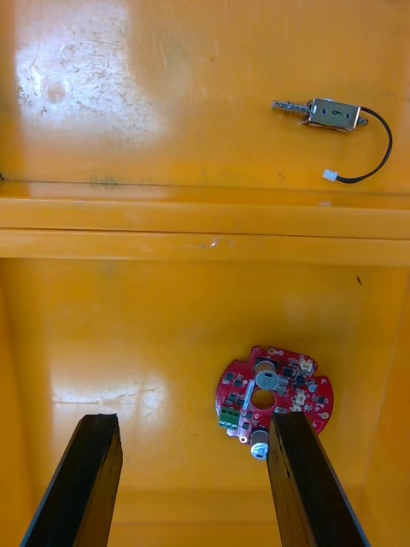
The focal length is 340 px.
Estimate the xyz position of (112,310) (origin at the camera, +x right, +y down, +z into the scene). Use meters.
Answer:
(-0.063, 0.034, 0.250)

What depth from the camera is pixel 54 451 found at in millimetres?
284

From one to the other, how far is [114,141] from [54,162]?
43 millimetres

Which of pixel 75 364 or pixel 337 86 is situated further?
pixel 75 364

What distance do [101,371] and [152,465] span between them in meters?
0.102

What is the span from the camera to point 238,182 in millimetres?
227

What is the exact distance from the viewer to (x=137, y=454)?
11.31 inches

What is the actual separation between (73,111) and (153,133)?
0.171 ft

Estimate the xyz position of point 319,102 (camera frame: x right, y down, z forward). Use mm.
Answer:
(75, -99, 202)

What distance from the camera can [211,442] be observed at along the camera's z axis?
0.939 feet

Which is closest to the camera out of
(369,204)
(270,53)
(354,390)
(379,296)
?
(369,204)

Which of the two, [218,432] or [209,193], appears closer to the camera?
[209,193]

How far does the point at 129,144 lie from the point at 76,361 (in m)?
0.168

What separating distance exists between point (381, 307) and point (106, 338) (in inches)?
8.37

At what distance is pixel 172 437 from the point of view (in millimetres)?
284

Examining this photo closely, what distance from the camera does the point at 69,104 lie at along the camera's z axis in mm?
211

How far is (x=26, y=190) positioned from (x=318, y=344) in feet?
0.766

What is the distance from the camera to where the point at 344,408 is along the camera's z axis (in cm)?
28.2

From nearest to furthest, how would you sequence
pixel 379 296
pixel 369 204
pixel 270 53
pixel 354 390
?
1. pixel 369 204
2. pixel 270 53
3. pixel 379 296
4. pixel 354 390

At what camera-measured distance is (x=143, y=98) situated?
211mm

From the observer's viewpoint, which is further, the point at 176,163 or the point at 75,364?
the point at 75,364

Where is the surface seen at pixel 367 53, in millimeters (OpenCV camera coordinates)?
(107, -133, 208)

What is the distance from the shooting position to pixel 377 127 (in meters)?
0.220
